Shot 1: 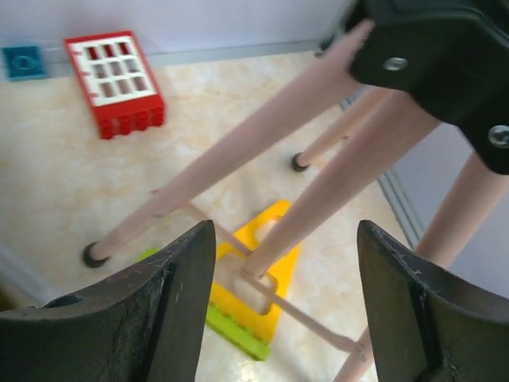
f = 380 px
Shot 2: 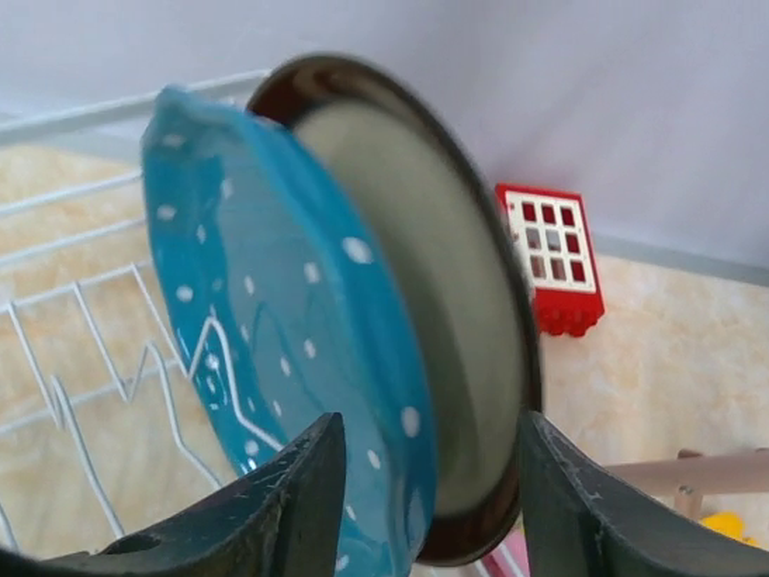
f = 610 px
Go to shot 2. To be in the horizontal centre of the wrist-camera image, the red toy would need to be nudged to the left.
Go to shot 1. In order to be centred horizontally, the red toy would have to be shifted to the right.
